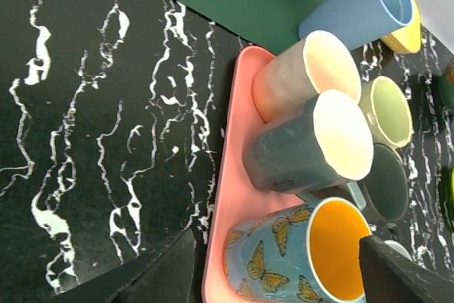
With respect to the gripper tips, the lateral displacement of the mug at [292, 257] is 0.8 cm right.
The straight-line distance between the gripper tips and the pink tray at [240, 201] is 24.5 cm.
